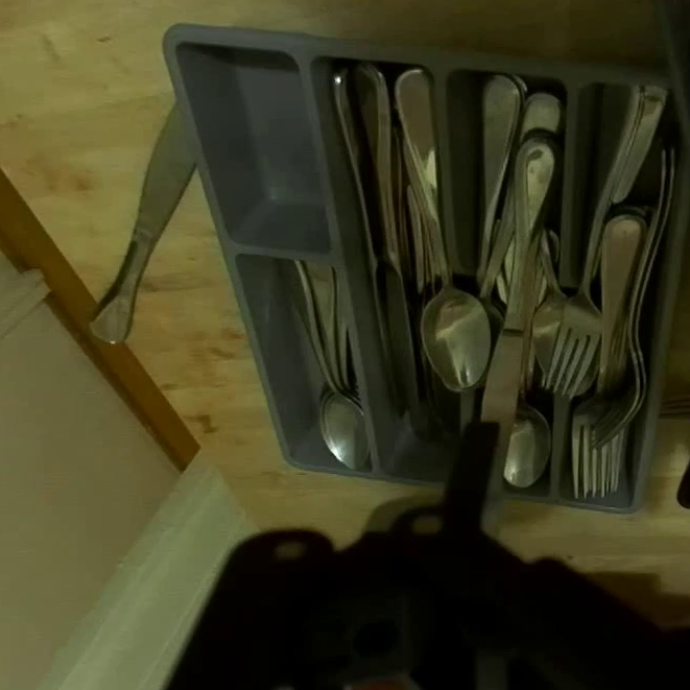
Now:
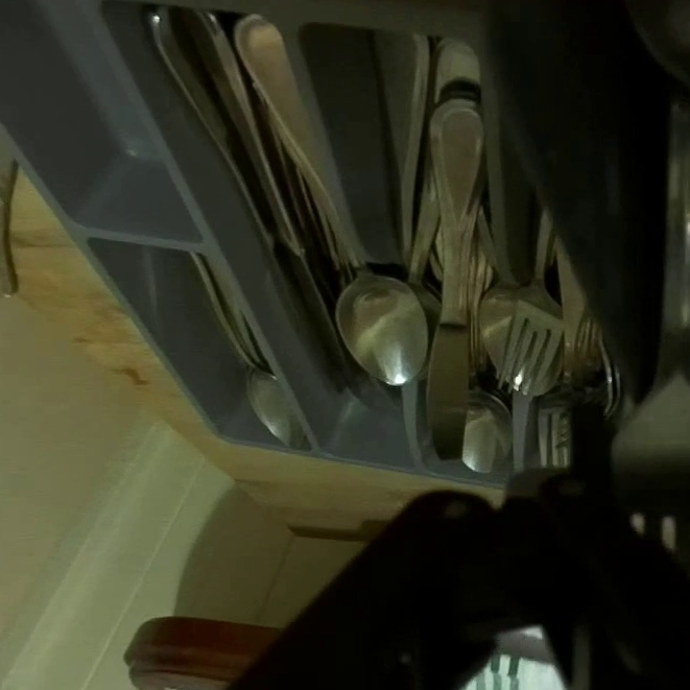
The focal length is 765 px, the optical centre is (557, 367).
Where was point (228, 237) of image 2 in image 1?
[349, 251]
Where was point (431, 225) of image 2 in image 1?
[503, 247]
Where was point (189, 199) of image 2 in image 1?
[332, 214]
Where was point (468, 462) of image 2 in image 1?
[508, 476]
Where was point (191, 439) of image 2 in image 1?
[240, 496]
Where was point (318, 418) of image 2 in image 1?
[382, 438]
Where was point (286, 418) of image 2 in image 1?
[353, 439]
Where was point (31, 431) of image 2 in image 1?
[6, 580]
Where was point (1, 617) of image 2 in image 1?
out of view
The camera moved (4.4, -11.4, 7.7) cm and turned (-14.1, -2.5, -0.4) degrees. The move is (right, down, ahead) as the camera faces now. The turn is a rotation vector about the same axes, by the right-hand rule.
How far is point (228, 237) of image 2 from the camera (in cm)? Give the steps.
Match in image 1: (349, 251)
Lens distortion: small
Corrected for the turn = (349, 251) rotated by (14.1, 2.5, 0.4) degrees = (373, 48)
Disparity in y = 48 - 237 = -189 px
Pixels from centre = 48 - 367 = -319 px
Depth = (focal length * move down - pixels from centre * move ahead) / disparity = (765 * (-11.4) - (-319) * 7.7) / (-189) = (-8721 - (-2456.3)) / (-189) = -6264.7 / (-189) = 33.1 cm
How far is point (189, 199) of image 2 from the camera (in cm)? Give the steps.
Match in image 1: (332, 214)
Lens distortion: small
Corrected for the turn = (332, 214) rotated by (14.1, 2.5, 0.4) degrees = (352, 5)
Disparity in y = 5 - 199 = -194 px
Pixels from centre = 5 - 367 = -362 px
Depth = (focal length * move down - pixels from centre * move ahead) / disparity = (765 * (-11.4) - (-362) * 7.7) / (-194) = (-8721 - (-2787.4)) / (-194) = -5933.6 / (-194) = 30.6 cm
